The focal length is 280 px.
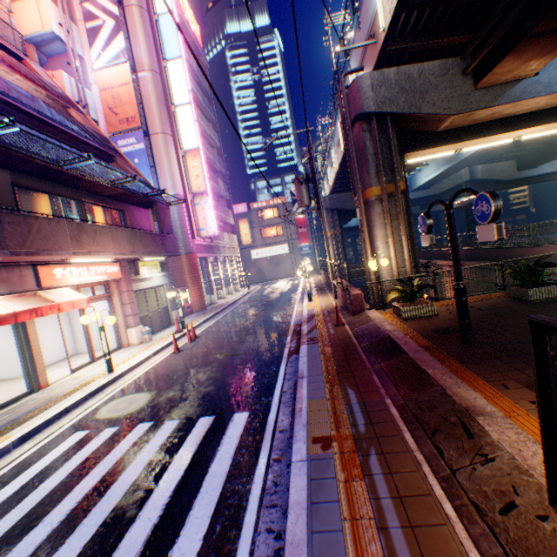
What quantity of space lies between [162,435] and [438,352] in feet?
20.2

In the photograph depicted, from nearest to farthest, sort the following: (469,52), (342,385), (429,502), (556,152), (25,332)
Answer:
(429,502) < (342,385) < (25,332) < (469,52) < (556,152)

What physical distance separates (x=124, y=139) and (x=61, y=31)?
7.58m

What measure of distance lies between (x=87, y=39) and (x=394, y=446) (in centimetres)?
3025

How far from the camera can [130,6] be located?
65.5 feet

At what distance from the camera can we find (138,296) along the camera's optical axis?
17422mm

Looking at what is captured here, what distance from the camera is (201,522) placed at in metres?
3.48

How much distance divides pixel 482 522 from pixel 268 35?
301 feet

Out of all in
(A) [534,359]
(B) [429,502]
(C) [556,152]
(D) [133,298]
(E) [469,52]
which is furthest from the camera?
(C) [556,152]

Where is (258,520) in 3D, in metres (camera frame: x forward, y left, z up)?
(3.38, 0.25, -2.93)

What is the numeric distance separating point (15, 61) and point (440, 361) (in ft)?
73.4

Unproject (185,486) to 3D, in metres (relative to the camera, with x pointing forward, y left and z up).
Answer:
(4.13, 1.38, -3.08)

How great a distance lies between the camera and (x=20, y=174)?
9422 millimetres

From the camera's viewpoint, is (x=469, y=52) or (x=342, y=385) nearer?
(x=342, y=385)

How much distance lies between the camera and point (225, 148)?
239 ft

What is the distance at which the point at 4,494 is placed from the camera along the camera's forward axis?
4652 millimetres

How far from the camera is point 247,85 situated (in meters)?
70.9

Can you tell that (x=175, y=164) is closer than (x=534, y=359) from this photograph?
No

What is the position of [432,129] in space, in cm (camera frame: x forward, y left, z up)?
(1158, -642, 621)

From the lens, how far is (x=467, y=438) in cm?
358

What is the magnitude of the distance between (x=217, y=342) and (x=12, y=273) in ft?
23.4

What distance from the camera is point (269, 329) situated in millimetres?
12797

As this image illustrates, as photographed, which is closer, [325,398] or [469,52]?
[325,398]
